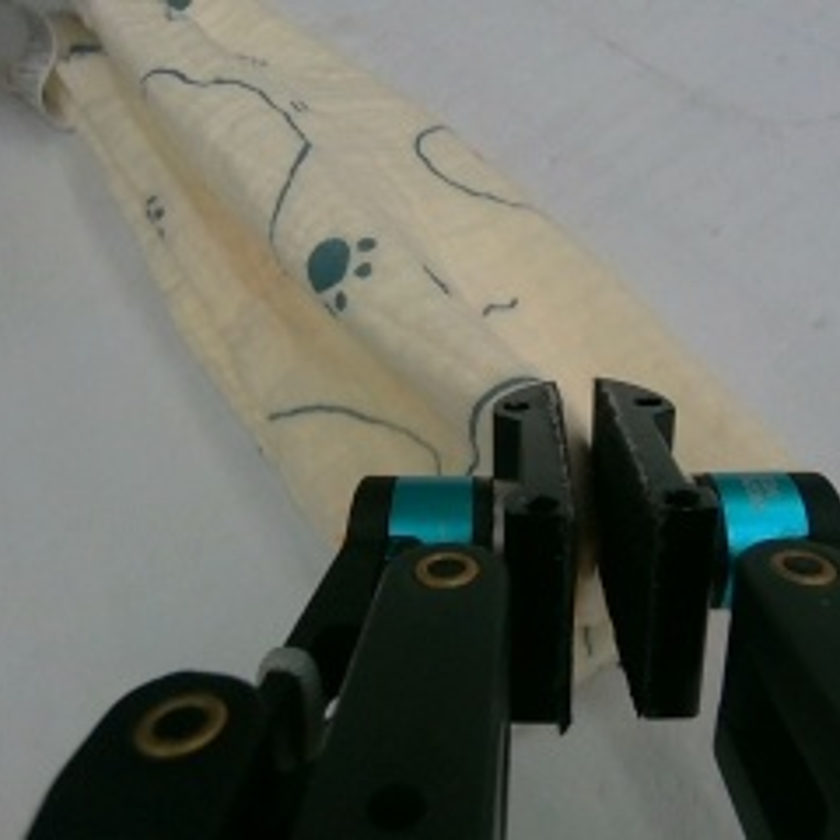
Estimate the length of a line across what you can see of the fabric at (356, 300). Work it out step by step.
Physical size ≈ 8.6 cm
Endpoints: (242, 415), (489, 168)
Size in the image = √((489 − 242)² + (415 − 168)²) = 349 px
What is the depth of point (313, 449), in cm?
16.1
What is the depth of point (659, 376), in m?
0.148
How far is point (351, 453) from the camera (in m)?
0.157
